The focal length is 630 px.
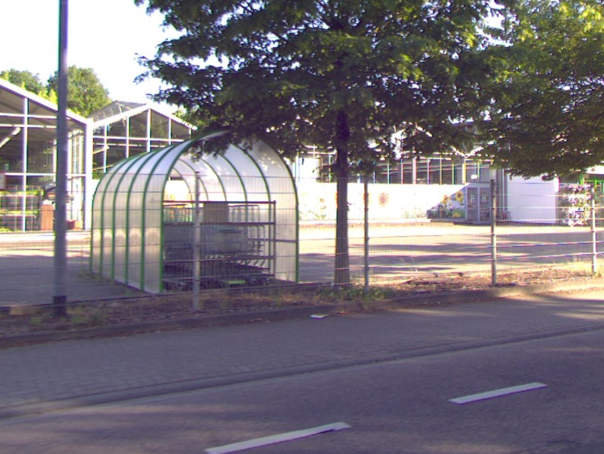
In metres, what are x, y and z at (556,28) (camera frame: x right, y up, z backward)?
(4.64, 3.48, -11.22)

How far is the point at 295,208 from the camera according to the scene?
1035cm

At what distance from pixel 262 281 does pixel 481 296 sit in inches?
129

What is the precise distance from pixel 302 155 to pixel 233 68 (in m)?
2.70

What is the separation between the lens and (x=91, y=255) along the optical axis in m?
13.2

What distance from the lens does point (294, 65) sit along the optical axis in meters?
8.66

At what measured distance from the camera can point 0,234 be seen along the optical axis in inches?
781

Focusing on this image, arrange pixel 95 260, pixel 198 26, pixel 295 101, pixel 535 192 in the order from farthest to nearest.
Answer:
pixel 535 192 → pixel 95 260 → pixel 295 101 → pixel 198 26

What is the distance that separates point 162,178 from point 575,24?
7632 mm

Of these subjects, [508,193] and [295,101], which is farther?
[508,193]

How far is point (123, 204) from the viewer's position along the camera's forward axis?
35.6 ft

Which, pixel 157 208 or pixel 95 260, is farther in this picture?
pixel 95 260

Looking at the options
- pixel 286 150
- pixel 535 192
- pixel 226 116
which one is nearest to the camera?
pixel 226 116

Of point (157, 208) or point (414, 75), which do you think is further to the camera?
point (157, 208)

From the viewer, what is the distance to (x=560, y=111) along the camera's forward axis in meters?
13.7

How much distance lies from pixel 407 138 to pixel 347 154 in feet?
4.80

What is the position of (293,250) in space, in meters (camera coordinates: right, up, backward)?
(-0.13, -0.35, -10.34)

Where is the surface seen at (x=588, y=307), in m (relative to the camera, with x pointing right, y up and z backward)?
(4.02, -1.07, -8.91)

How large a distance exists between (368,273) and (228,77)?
404cm

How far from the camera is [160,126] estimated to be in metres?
31.9

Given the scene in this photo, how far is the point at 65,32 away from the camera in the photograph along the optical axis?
25.1ft

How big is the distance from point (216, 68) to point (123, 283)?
12.1 feet

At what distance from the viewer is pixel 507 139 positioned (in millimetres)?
12582
